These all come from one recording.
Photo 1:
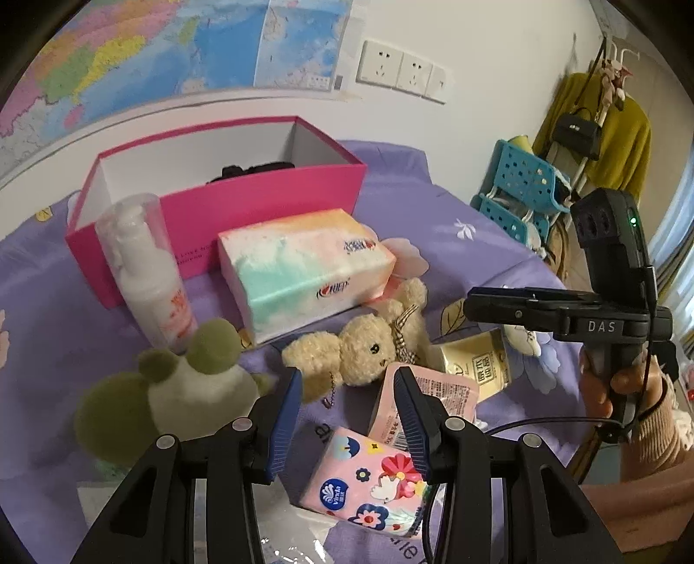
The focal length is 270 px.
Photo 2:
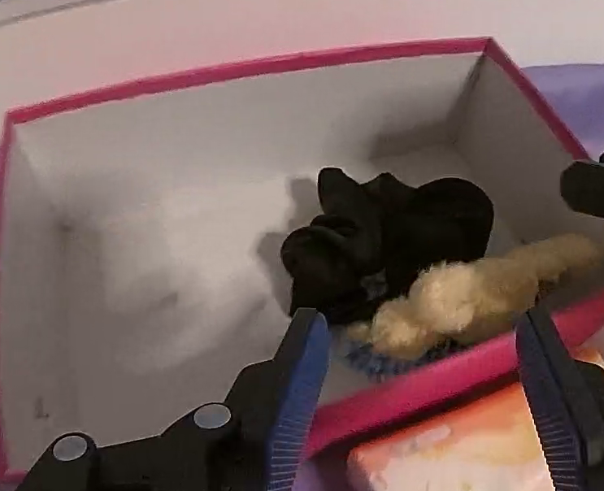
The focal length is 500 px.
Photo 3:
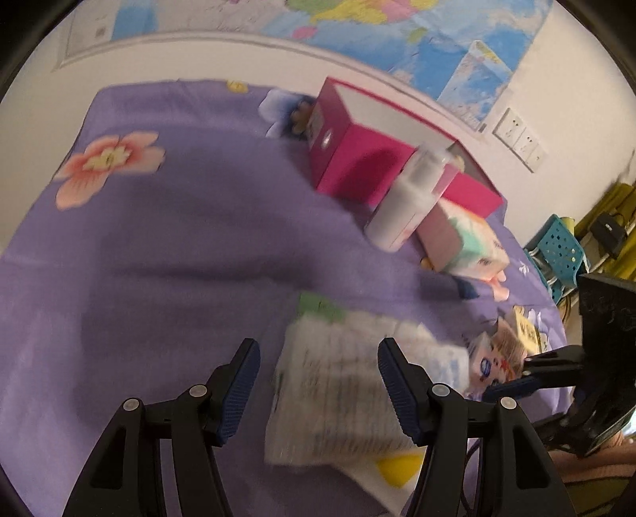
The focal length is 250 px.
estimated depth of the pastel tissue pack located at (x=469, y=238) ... 22.8 cm
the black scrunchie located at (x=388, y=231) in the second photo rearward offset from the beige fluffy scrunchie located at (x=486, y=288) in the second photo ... 5.6 cm
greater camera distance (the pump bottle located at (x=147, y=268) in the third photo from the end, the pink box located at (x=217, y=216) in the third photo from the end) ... The pink box
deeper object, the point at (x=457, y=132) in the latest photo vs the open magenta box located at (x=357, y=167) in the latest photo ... The point at (x=457, y=132) in the latest photo
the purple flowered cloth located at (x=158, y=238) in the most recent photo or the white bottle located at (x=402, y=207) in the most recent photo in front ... The purple flowered cloth
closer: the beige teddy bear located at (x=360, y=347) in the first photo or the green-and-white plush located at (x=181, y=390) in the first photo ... The green-and-white plush
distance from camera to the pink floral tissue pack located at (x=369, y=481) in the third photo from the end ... 12.4 cm
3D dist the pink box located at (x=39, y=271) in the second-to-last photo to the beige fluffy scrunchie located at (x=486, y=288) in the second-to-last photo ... 22.1 cm
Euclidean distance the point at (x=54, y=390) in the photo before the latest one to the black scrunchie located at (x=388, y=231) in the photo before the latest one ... 18.8 cm
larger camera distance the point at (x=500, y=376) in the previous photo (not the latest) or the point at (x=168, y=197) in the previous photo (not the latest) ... The point at (x=168, y=197) in the previous photo (not the latest)
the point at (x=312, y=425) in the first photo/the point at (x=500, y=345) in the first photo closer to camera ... The point at (x=312, y=425) in the first photo
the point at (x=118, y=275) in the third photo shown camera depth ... 13.0 cm
